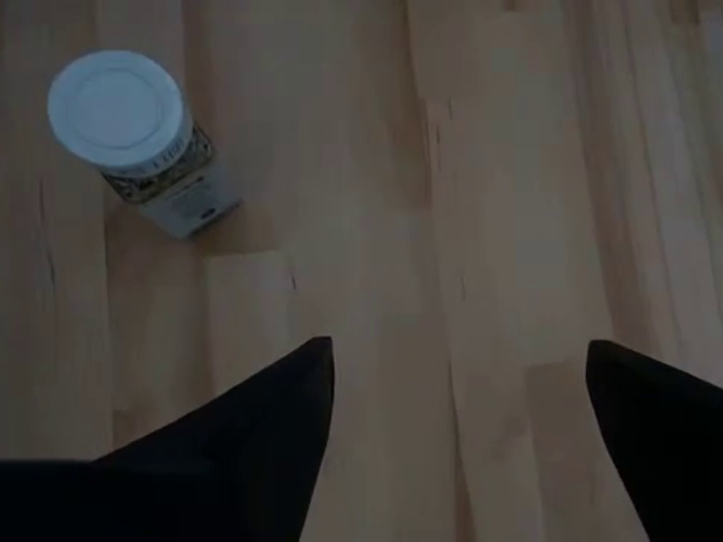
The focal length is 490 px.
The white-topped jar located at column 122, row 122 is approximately 4.1 cm in width.
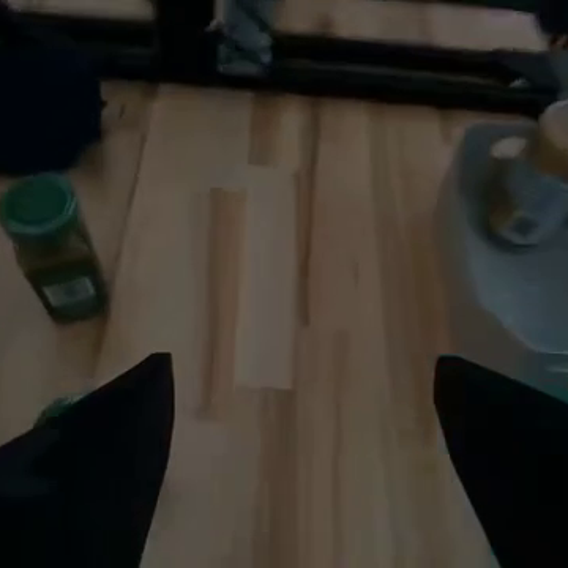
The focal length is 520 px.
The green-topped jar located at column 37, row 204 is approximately 4.4 cm in width.
